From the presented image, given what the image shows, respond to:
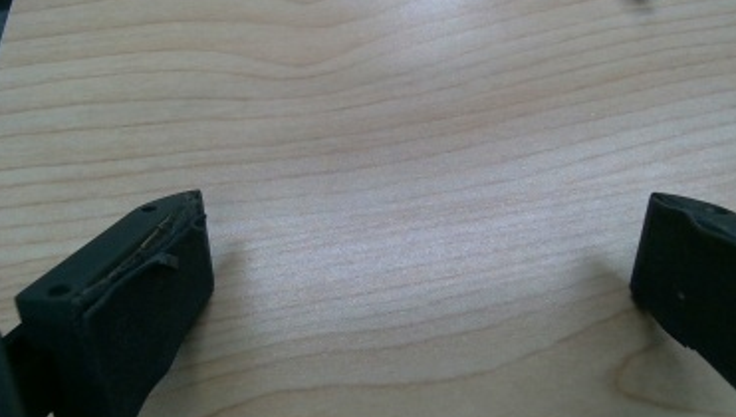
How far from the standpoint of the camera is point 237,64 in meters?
0.123

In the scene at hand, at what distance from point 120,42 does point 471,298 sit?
4.83 inches

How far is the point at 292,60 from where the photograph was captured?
0.402ft

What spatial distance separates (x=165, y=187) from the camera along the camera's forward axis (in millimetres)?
109

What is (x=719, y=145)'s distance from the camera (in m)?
0.108

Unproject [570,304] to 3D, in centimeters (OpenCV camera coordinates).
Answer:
(4.4, 2.1, 9.4)

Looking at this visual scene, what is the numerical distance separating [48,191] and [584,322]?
131 millimetres

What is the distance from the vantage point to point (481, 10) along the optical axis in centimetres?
12.8

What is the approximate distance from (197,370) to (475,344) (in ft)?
0.193

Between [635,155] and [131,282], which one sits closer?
[131,282]

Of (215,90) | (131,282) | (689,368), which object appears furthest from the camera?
(215,90)

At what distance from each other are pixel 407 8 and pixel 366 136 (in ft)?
0.153

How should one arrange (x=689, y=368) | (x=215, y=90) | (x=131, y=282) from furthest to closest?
(x=215, y=90), (x=689, y=368), (x=131, y=282)

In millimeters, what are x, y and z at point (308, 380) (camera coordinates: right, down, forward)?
(-12, 35, 90)

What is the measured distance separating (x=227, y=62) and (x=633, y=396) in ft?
0.422

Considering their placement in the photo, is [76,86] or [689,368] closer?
[689,368]

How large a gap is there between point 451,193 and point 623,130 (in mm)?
50

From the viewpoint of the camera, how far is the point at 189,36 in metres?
0.127

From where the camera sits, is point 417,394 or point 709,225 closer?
point 709,225

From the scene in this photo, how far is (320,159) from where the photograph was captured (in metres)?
0.110

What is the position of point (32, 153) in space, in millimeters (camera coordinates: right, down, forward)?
(-88, -14, 114)

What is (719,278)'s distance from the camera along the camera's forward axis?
61 mm

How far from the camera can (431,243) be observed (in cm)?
10.1
